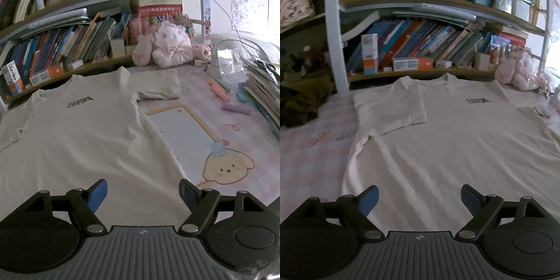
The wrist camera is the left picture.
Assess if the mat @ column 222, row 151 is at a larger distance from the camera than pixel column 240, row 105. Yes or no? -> No
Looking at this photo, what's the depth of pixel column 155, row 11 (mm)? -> 510 millimetres
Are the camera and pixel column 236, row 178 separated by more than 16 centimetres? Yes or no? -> Yes
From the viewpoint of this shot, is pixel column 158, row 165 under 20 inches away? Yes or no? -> Yes
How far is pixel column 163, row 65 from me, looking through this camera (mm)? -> 509 millimetres
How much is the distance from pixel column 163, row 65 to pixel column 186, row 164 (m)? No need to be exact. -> 0.39 metres
